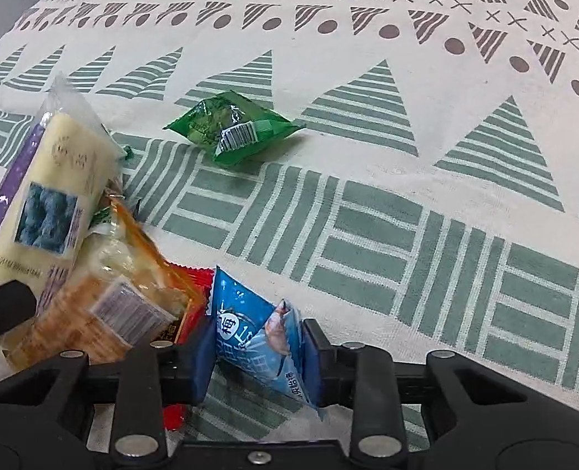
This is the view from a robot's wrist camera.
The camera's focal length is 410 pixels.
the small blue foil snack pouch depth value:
125 mm
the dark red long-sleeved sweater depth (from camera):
not in the image
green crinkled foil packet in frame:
yep
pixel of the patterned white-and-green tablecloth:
(414, 205)
